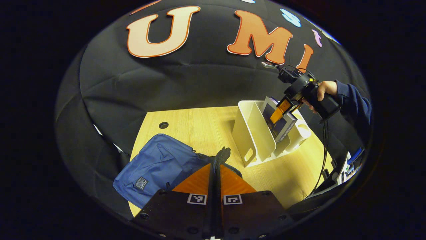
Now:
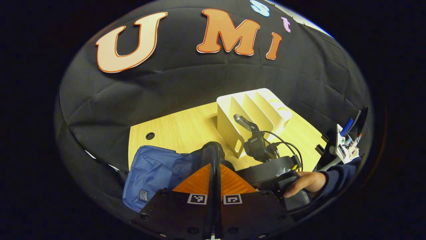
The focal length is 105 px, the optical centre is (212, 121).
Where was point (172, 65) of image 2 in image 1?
[200, 61]
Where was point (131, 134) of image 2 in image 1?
[146, 119]
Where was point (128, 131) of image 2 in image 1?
[143, 116]
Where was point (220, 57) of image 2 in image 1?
[250, 60]
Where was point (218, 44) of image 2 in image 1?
[249, 47]
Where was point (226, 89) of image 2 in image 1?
[250, 95]
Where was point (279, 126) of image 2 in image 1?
[295, 143]
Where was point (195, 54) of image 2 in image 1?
[225, 53]
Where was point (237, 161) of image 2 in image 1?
[243, 170]
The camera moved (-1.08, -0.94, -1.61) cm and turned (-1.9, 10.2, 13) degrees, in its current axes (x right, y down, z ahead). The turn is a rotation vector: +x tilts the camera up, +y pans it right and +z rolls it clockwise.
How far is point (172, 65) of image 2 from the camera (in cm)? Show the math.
Match in image 1: (200, 61)
Lens distortion: too large to triangulate
Estimated depth ≈ 36.8 cm
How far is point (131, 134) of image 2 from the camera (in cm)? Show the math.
Match in image 1: (146, 119)
Lens distortion: too large to triangulate
Estimated depth ≈ 48.1 cm
